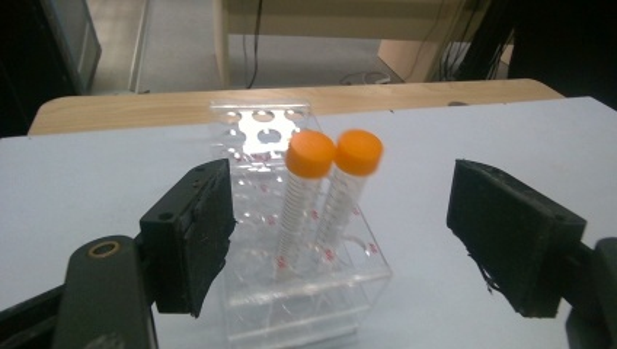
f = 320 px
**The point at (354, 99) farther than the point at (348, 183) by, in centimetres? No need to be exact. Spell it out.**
thirty centimetres

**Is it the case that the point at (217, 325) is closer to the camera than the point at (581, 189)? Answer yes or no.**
yes

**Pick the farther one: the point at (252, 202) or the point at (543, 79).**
the point at (543, 79)

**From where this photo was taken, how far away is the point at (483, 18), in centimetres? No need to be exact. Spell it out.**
one hundred thirty-three centimetres

